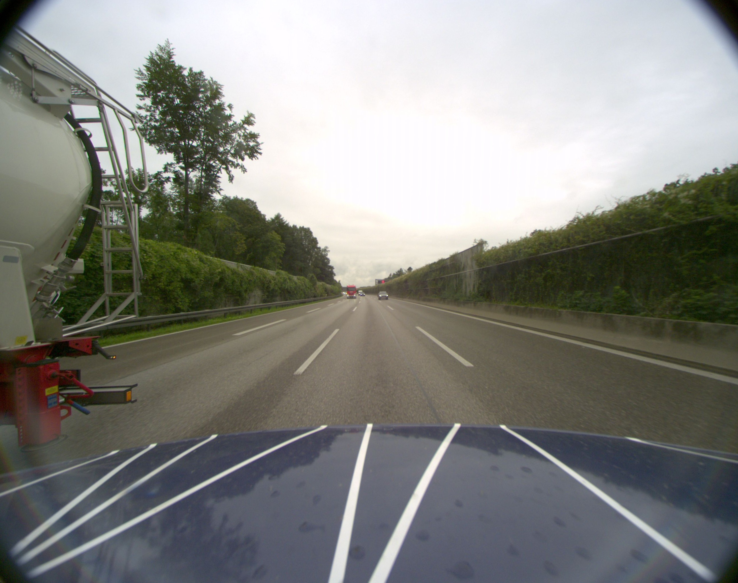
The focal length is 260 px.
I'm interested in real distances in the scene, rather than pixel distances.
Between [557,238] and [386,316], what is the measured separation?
10.2 m

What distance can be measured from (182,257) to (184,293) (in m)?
2.10

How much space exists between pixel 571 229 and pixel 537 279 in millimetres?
2759

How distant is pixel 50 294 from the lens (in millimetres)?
2350

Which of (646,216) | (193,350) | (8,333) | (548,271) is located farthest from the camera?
(548,271)

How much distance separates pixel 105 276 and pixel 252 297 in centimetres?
2423

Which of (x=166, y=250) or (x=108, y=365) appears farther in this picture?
(x=166, y=250)

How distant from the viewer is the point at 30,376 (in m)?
2.28

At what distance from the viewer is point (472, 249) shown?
18.5 metres

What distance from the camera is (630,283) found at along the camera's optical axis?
731 cm

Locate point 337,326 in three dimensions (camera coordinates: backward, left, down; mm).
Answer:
(-13216, 1677, 1613)

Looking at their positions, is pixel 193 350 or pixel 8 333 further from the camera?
pixel 193 350

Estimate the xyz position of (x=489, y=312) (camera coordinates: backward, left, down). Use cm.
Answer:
(-1370, -629, 93)

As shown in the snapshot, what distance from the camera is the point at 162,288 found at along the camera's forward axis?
44.1ft

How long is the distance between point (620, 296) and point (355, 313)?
15359 millimetres

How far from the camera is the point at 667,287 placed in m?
6.37

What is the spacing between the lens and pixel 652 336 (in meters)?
5.75

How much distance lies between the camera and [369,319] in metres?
15.8

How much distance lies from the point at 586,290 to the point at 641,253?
2042 millimetres

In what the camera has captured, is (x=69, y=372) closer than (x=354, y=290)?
Yes

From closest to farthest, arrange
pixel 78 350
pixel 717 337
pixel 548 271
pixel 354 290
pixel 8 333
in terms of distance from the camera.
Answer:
pixel 8 333 < pixel 78 350 < pixel 717 337 < pixel 548 271 < pixel 354 290

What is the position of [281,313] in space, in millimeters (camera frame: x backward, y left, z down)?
(-22605, 7761, 1651)

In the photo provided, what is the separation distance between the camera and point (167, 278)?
44.9ft
